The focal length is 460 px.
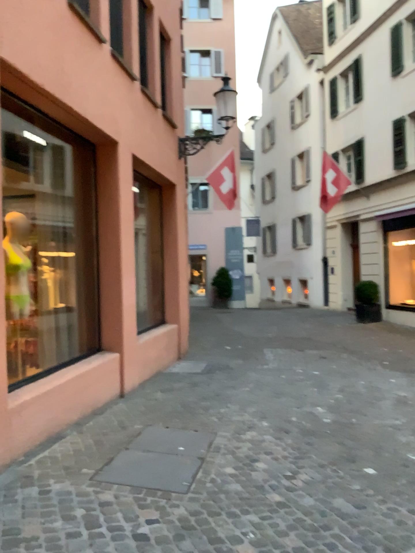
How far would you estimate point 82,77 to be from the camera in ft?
15.9

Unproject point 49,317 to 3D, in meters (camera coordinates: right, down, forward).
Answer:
(-1.62, 0.49, 4.79)

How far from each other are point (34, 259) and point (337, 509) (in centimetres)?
343

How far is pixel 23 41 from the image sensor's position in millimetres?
3709

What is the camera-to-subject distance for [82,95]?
15.8ft

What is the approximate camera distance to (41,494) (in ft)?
9.72

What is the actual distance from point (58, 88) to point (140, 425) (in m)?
3.22

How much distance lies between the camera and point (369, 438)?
4355 mm

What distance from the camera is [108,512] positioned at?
2.78m

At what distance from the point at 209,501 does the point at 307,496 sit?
0.69 metres

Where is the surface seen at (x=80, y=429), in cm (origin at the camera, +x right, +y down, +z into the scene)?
(-113, 143, 415)

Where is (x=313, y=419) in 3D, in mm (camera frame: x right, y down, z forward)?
(1099, 1529, 4770)

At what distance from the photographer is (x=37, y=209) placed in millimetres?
4652

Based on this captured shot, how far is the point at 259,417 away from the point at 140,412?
1212 millimetres

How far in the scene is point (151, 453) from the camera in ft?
12.3

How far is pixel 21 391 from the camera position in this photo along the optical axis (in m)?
3.51
